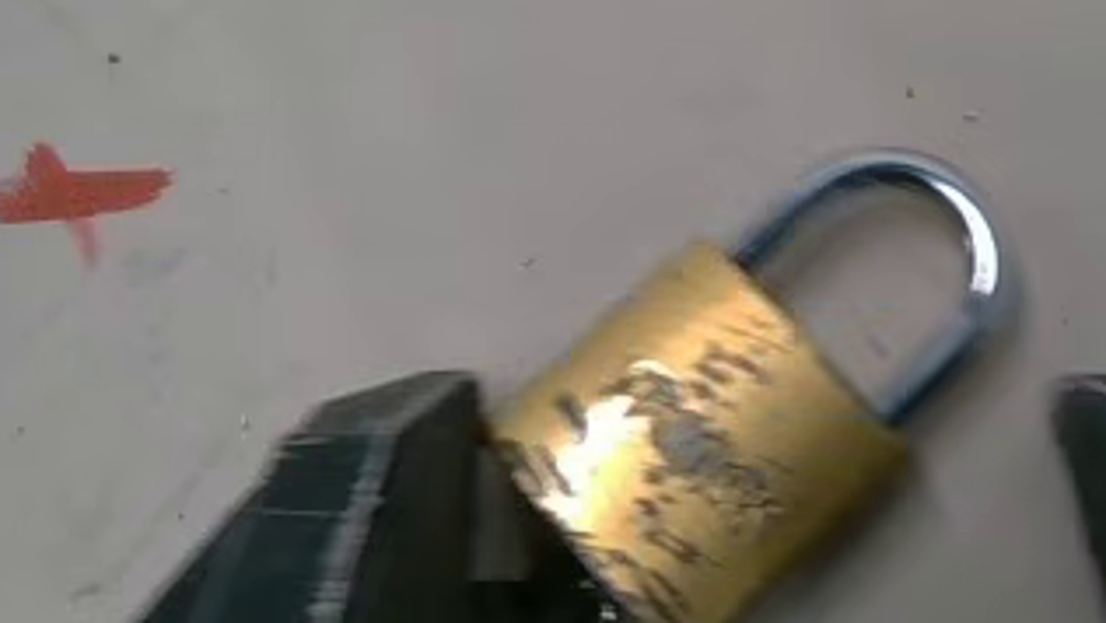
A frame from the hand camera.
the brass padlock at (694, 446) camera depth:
9.7 cm.
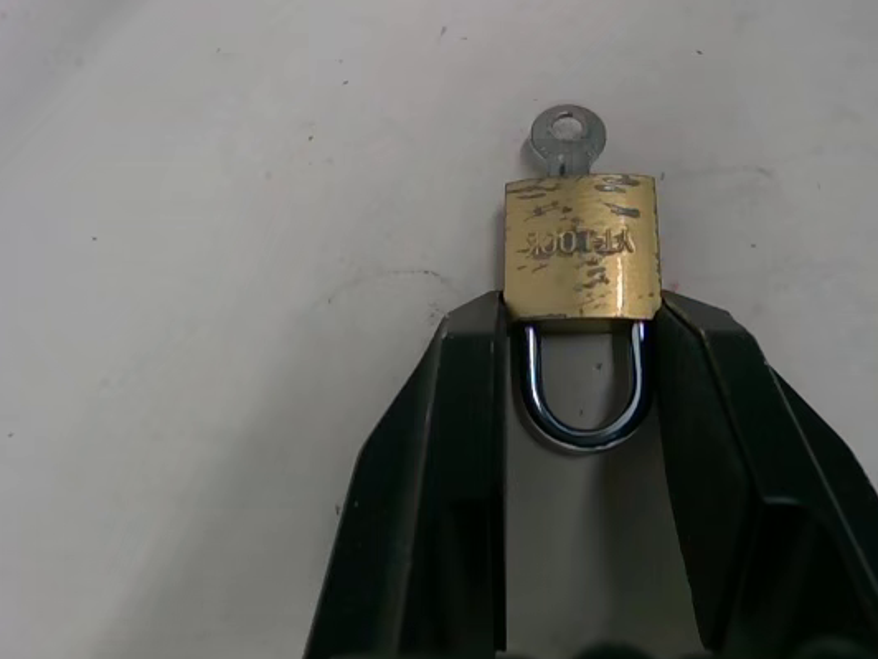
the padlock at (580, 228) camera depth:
9.3 cm.
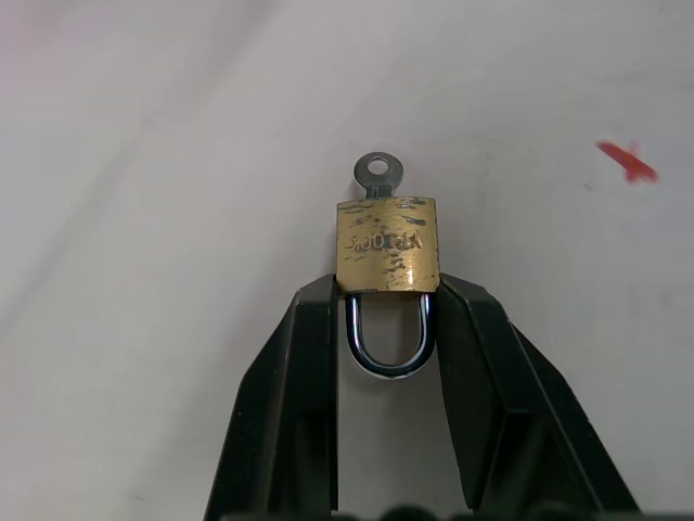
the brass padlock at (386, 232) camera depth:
9.5 cm.
